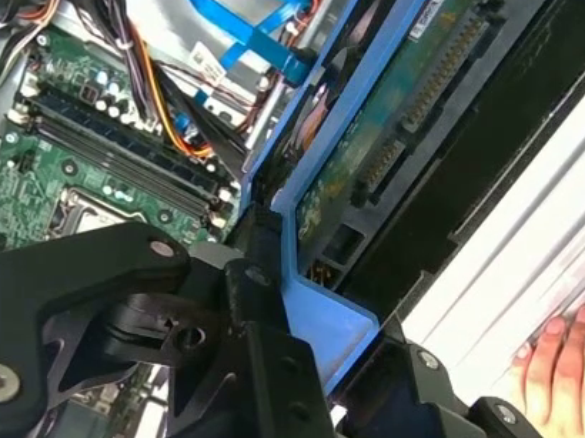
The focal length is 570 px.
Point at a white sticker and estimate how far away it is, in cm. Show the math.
Pixel: (204, 59)
Opposite edges: (193, 49), (220, 80)
Size in pixels = sqrt((220 - 193)^2 + (80 - 49)^2) = 41 px
True size ≈ 2.4 cm
Distance from the camera = focal length * true size / size in pixels = 570 * 2.4 / 41 = 33.4 cm
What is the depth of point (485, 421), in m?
0.12
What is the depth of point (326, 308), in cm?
12.6
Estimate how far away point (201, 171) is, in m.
0.40
